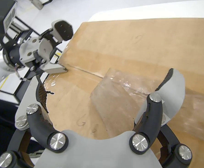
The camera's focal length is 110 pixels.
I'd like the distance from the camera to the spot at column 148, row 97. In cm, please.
~7.7 cm

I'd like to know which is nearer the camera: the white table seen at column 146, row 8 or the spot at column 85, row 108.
the spot at column 85, row 108

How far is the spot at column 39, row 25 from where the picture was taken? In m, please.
~2.925 m

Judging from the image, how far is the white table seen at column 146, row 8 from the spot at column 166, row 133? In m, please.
~0.468 m

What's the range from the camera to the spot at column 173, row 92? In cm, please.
~7.6 cm

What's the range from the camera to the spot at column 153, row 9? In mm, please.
~369 mm

